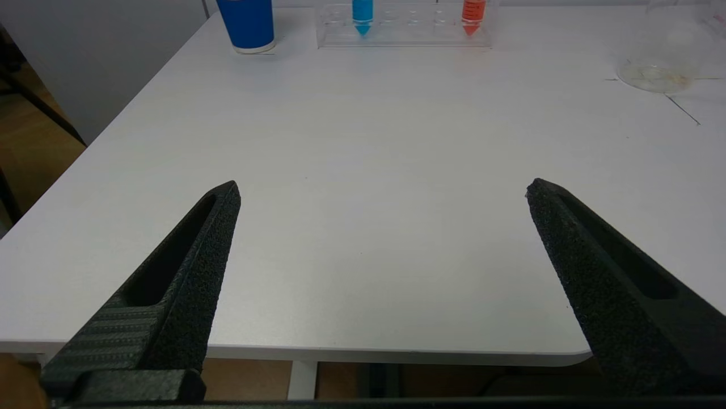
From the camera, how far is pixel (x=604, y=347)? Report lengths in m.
The depth is 0.081 m.
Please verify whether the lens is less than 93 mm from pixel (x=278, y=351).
No.
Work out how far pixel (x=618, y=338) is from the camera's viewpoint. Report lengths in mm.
About 76 mm.
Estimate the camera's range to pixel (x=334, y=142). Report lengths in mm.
353 mm, roughly.
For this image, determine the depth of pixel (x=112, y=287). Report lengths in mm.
Around 247 mm.
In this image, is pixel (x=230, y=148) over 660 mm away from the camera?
No.
